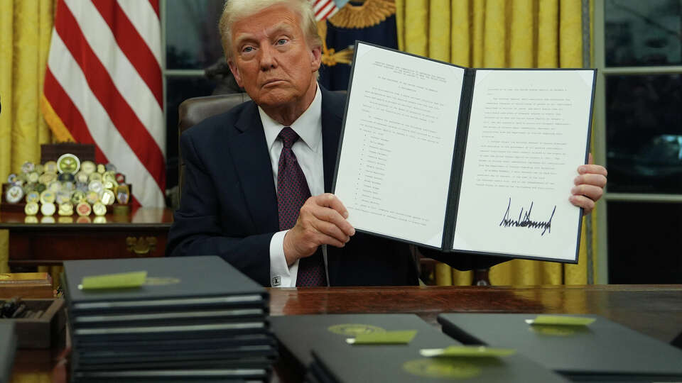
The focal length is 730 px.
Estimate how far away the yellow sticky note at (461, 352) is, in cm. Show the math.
Endpoints: (419, 351), (514, 351)
Actual size ≈ 9.4 cm
Apparent size = 514 − 419 = 95 px
Distance = focal length × actual size ÷ apparent size = 730 × 9.4 ÷ 95 = 72.2 cm
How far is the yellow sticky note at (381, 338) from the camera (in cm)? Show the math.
Endpoints: (346, 340), (415, 336)
Actual size ≈ 7.7 cm
Apparent size = √((415 − 346)² + (340 − 336)²) = 69 px
Distance = focal length × actual size ÷ apparent size = 730 × 7.7 ÷ 69 = 81.5 cm
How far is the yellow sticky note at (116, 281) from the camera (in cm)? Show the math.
Endpoints: (78, 285), (146, 278)
Actual size ≈ 7.5 cm
Apparent size = √((146 − 78)² + (285 − 278)²) = 68 px
Distance = focal length × actual size ÷ apparent size = 730 × 7.5 ÷ 68 = 80.5 cm
